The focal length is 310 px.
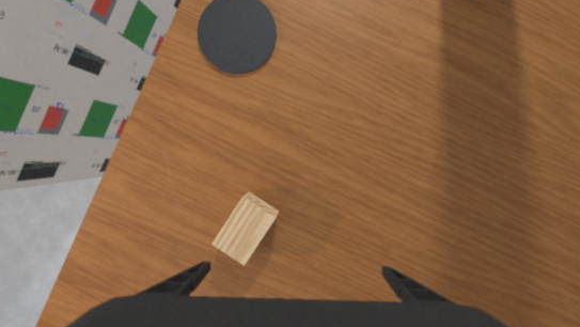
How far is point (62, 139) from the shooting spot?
75.8 cm

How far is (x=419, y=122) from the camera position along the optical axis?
351 mm

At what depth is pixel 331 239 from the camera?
360 millimetres

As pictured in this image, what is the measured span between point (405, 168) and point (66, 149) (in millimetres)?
817

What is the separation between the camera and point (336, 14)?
1.143 ft

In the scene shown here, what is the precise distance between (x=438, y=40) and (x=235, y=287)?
372 millimetres

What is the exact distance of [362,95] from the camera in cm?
35.1

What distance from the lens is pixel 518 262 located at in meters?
0.354

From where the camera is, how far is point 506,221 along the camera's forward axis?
0.353m

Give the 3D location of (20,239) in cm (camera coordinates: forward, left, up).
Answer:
(111.1, 94.1, -26.8)

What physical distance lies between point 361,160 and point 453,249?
0.494 feet

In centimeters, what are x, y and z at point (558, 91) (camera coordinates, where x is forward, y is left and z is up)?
(34.4, -31.0, 8.3)

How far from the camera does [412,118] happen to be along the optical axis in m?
0.351

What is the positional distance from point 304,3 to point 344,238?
0.901 ft
